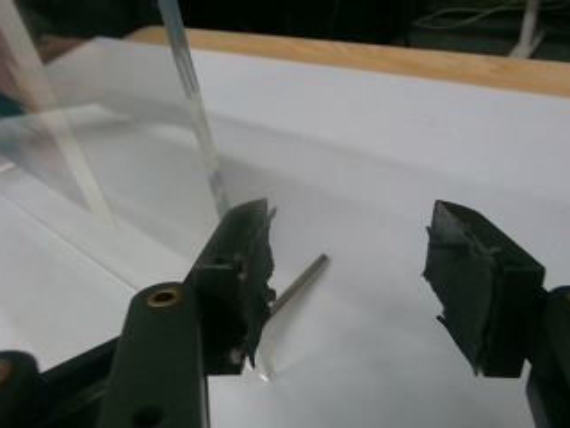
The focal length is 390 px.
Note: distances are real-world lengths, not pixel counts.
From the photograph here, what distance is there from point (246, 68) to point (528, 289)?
1.285 feet

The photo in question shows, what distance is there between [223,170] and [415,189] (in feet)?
0.47

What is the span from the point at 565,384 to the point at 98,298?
0.24 m

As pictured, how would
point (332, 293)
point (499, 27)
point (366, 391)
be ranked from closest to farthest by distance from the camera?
point (366, 391)
point (332, 293)
point (499, 27)

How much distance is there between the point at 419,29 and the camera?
1.77 m

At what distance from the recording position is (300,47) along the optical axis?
1.530ft

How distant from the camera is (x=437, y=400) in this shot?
156 millimetres

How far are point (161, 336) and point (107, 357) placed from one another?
14 mm

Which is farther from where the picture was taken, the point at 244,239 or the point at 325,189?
the point at 325,189

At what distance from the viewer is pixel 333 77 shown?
1.170ft

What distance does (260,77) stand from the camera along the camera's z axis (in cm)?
39.1

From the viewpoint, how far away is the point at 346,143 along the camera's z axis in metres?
0.29

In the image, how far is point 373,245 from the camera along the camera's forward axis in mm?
218

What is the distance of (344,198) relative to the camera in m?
0.25

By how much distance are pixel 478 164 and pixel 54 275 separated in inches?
11.27

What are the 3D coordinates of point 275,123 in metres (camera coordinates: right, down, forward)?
(-0.007, -0.075, 0.326)

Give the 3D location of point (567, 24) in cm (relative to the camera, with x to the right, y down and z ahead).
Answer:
(115.6, -77.8, 149.6)

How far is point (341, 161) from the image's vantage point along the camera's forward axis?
274 millimetres

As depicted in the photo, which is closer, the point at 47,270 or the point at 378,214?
the point at 378,214

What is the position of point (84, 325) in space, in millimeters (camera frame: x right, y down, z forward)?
(-115, 64, 231)

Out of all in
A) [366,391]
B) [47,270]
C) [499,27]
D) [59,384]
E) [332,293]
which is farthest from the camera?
[499,27]

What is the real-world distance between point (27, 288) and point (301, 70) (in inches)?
11.40

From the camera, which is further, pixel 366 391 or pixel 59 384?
pixel 366 391
